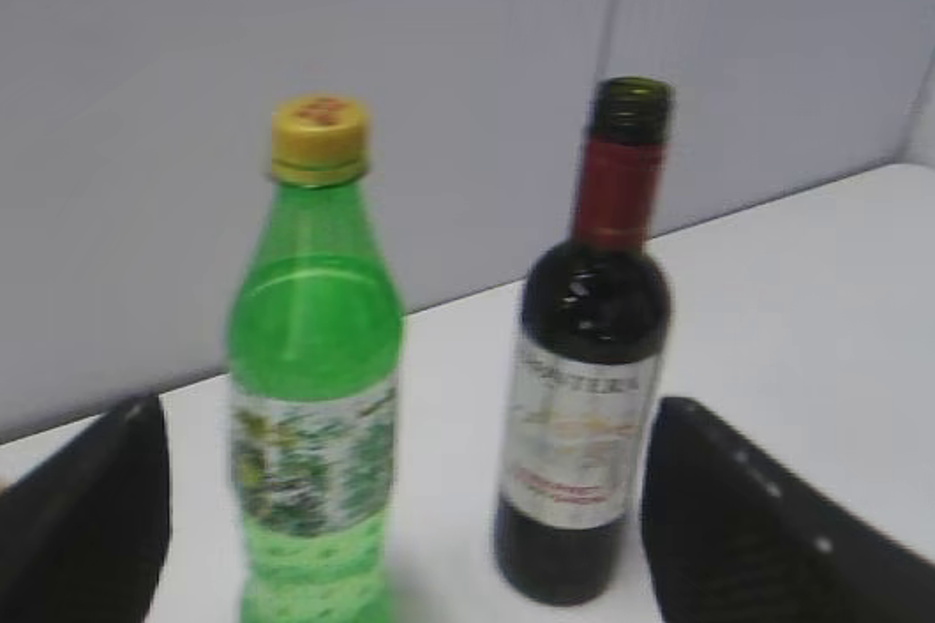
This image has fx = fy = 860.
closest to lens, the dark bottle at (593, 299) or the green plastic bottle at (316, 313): The green plastic bottle
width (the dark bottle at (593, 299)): 51 millimeters
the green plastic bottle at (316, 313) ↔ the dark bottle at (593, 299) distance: 111 millimeters
